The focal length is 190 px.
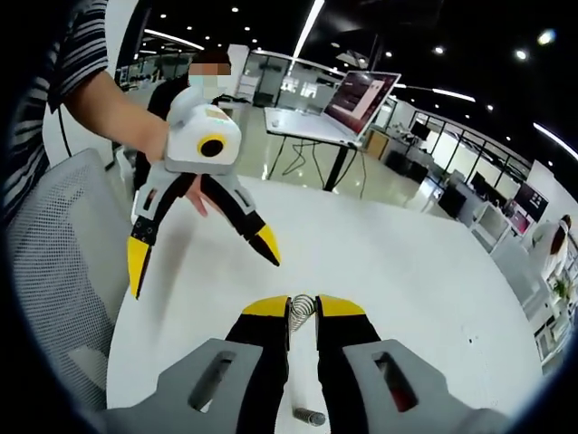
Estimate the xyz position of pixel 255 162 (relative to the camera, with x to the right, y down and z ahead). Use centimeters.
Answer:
(-44.3, -70.2, 239.1)

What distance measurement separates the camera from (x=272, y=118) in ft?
1.680

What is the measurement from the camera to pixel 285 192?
1.565 ft

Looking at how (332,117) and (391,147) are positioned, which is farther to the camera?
(391,147)

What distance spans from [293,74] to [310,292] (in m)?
5.414

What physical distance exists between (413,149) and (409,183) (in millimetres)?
934

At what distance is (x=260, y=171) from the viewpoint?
2227 millimetres

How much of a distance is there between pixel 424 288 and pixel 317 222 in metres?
0.280

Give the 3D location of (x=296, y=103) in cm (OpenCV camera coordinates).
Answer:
(18.0, -301.3, 447.9)

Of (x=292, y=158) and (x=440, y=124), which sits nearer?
(x=292, y=158)

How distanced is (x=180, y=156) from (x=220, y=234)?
179mm

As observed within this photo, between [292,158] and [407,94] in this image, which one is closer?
[292,158]

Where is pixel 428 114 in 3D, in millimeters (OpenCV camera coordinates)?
(3959, -2940, 3836)

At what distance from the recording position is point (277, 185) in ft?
1.631

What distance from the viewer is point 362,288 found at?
11.29 inches

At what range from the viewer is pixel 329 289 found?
0.897 feet

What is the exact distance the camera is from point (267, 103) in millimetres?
4550

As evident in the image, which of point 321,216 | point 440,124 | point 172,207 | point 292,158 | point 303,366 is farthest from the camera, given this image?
point 440,124

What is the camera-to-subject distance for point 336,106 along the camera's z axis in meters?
0.626

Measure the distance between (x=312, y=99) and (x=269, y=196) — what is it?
500.3 centimetres

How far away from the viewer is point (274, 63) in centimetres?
386.3

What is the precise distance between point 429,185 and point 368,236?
15.961 feet

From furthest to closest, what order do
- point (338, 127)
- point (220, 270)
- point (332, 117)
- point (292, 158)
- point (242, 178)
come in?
point (292, 158) → point (332, 117) → point (338, 127) → point (242, 178) → point (220, 270)
